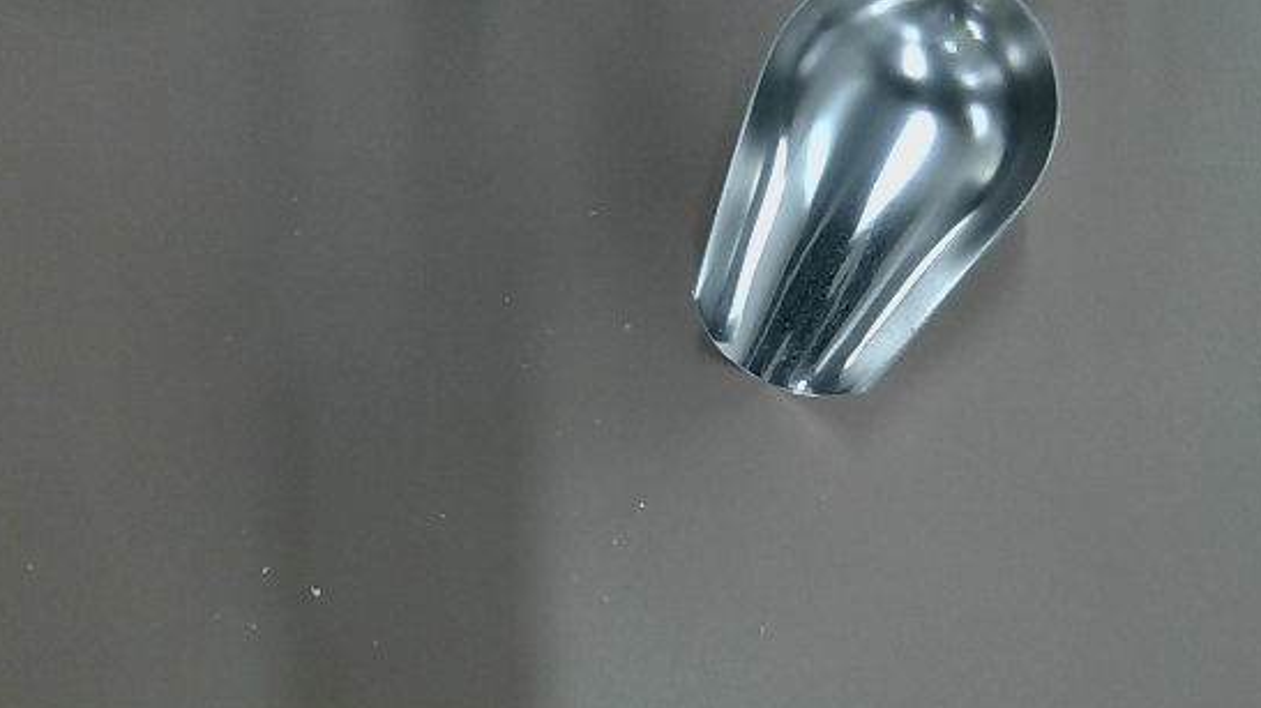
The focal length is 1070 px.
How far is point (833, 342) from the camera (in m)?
0.366
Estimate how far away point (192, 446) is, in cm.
37.6
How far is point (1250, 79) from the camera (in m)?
0.389
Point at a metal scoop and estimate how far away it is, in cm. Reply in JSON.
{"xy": [902, 114], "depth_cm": 35.8}
